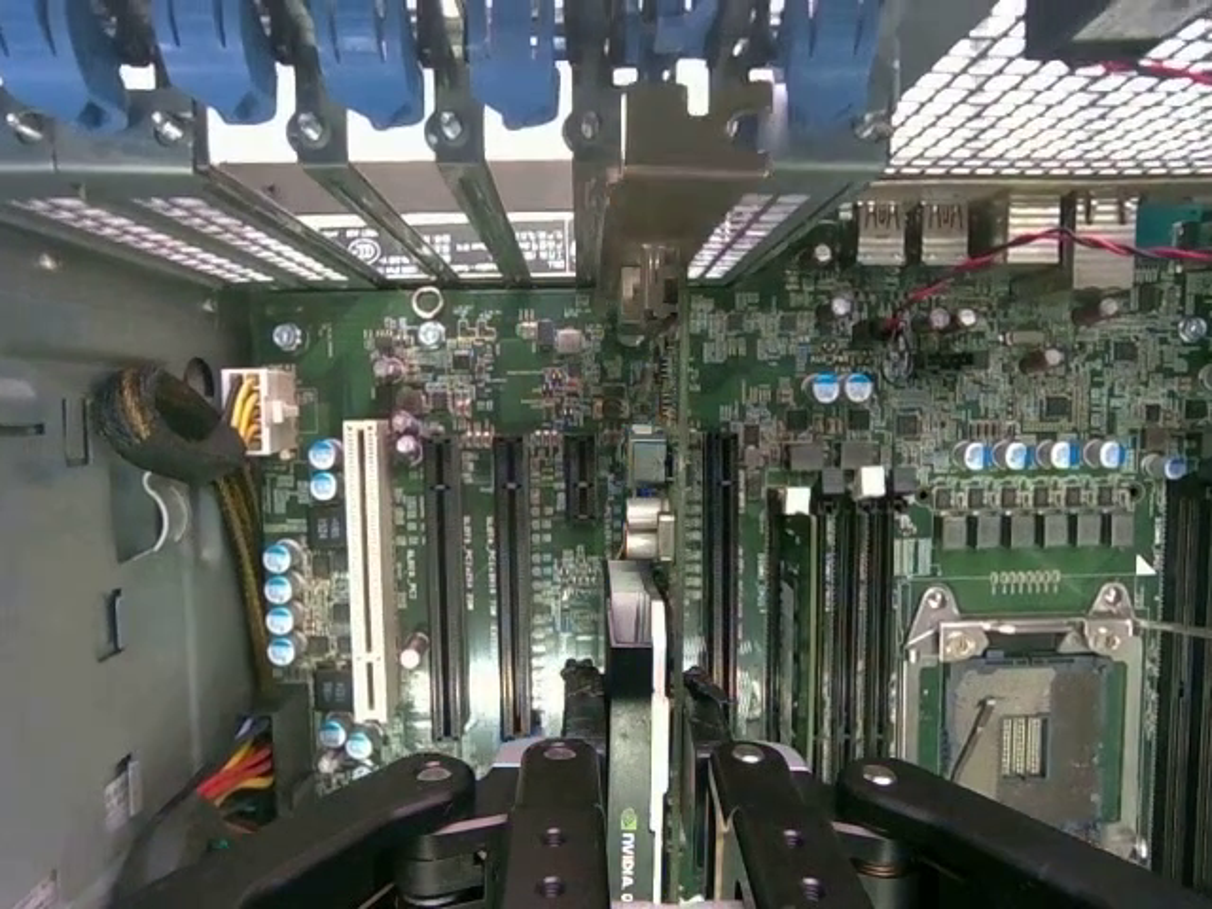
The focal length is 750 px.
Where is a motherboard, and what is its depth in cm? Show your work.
Position in the image: (902, 529)
Opposite edges: (268, 542), (1165, 561)
Size in the image = √((1165 − 268)² + (561 − 542)²) = 897 px
Real size ≈ 27.4 cm
Depth = focal length × real size ÷ size in the image = 750 × 27.4 ÷ 897 = 22.9 cm
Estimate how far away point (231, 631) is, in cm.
21.3
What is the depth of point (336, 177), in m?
0.118
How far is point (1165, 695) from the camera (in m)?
0.231
